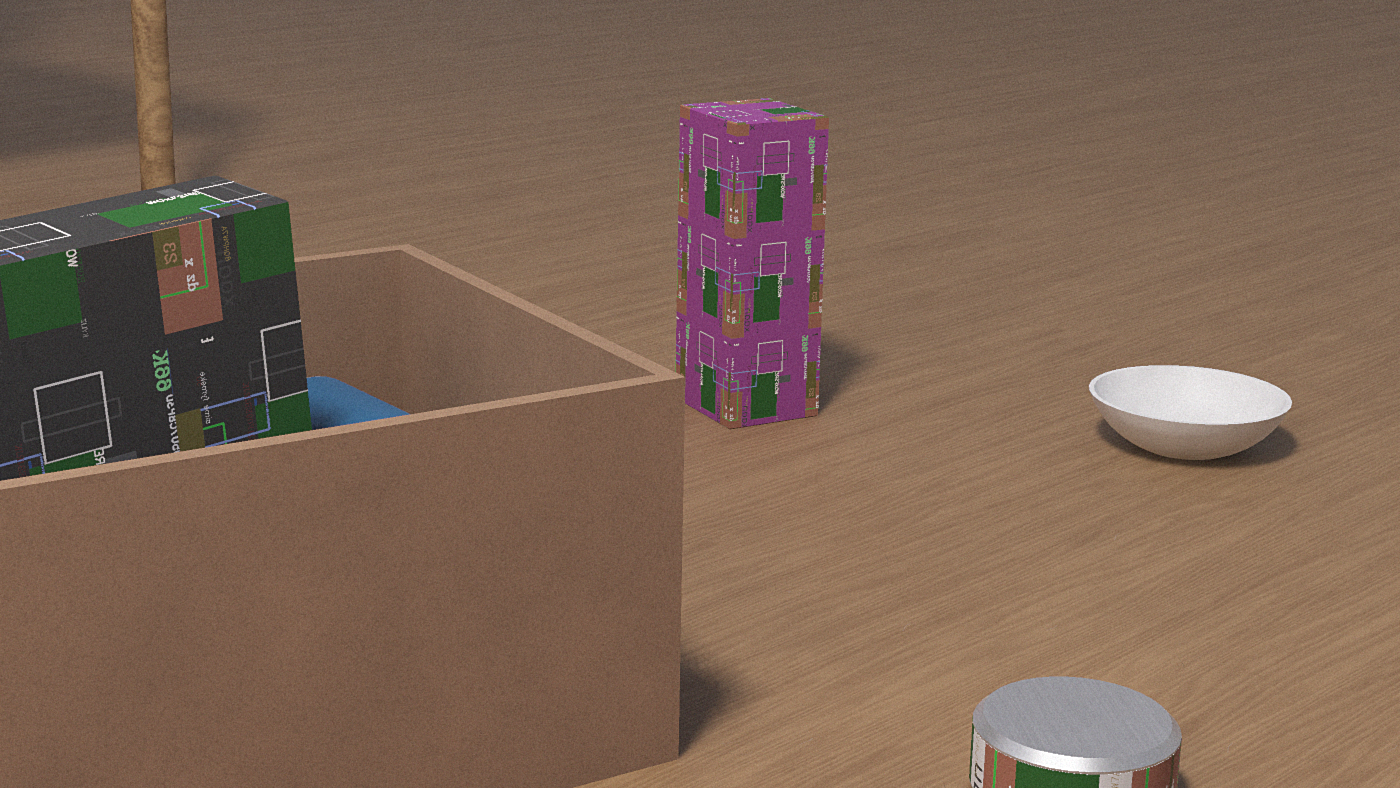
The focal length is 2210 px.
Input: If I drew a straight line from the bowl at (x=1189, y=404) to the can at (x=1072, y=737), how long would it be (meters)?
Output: 0.548
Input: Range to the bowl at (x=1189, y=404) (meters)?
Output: 1.394
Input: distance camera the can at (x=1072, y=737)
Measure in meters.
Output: 0.887
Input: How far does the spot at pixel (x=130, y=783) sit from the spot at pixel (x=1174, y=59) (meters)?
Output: 2.322
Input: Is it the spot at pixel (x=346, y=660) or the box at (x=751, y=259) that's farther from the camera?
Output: box at (x=751, y=259)
